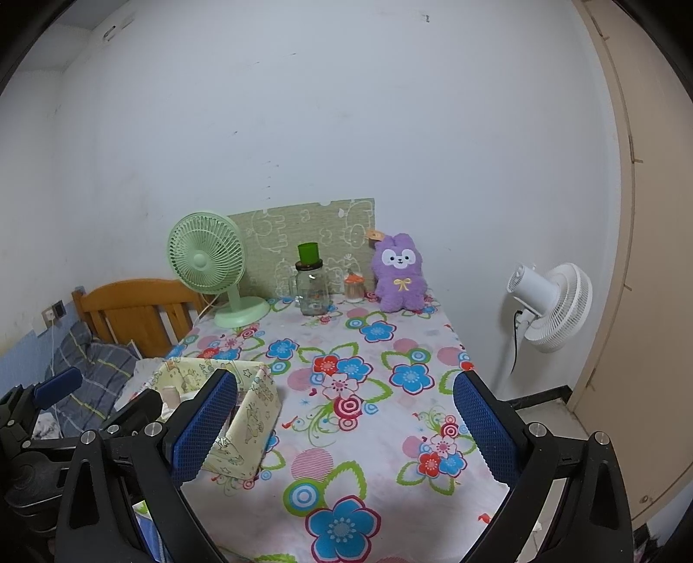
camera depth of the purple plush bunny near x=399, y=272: 68 cm
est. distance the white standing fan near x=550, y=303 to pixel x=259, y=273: 91 cm
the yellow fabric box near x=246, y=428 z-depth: 29 cm
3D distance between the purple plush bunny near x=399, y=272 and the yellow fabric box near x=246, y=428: 53 cm
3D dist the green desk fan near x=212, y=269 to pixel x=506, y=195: 87 cm
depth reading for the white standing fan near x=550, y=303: 61 cm
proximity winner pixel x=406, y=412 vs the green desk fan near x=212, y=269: pixel x=406, y=412
